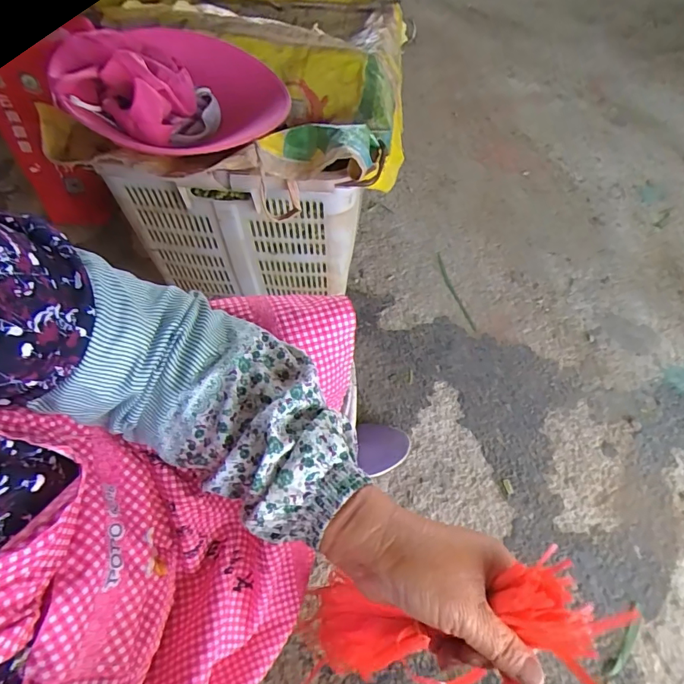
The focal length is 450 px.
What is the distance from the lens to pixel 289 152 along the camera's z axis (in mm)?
643

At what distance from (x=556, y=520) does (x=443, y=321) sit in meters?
0.416

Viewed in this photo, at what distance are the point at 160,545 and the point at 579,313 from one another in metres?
0.893

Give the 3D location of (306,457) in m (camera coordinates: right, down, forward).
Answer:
(-0.022, 0.073, 0.286)

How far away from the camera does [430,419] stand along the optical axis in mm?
838

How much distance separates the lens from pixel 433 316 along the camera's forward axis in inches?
37.54

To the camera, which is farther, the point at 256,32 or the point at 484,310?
the point at 484,310

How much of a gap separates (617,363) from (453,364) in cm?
32.2

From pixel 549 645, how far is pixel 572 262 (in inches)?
36.69

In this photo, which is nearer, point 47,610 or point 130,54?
point 47,610

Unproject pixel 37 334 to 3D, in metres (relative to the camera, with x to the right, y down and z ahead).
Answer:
(-0.157, -0.004, 0.234)

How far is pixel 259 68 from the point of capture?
28.82 inches

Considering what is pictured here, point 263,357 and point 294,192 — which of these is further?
point 294,192

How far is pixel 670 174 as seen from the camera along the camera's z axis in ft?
3.895

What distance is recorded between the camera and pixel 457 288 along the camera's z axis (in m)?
1.008

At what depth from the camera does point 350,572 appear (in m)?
0.290

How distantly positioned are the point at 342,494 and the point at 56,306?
19.7 cm

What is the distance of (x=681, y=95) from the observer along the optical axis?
1312mm

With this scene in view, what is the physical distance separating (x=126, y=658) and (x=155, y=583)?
2.29 inches

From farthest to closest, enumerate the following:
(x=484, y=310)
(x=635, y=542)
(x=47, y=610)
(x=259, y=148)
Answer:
(x=484, y=310), (x=635, y=542), (x=259, y=148), (x=47, y=610)

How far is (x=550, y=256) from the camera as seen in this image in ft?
3.426

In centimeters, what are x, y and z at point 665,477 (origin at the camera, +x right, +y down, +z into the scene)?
(55.9, 23.4, 78.4)

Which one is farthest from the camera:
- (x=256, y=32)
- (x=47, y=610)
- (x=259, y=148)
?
(x=256, y=32)
